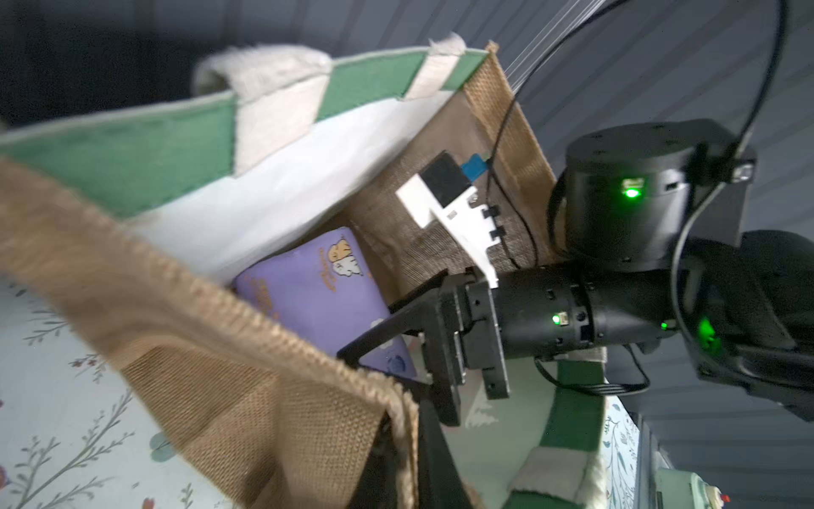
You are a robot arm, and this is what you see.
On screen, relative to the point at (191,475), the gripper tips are higher.
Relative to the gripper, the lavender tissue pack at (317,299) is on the left.
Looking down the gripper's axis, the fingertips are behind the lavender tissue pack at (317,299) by 11.7cm.
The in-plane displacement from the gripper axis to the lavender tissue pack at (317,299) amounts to 6.7cm to the left and 3.8cm down.
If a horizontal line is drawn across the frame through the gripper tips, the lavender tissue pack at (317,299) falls above it.
